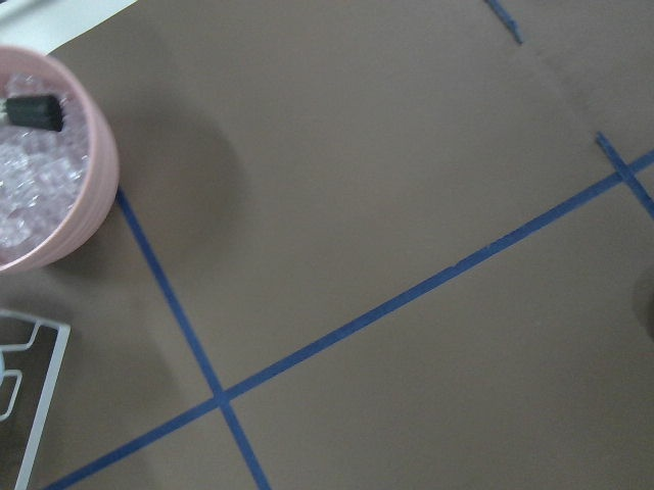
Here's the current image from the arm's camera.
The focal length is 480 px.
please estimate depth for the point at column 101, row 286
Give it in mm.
440mm
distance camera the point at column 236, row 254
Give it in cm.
43cm
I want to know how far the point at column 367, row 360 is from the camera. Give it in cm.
40cm
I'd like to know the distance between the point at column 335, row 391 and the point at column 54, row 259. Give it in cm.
26cm
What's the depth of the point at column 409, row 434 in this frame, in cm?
39cm
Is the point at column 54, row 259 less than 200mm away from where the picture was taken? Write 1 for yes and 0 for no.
0
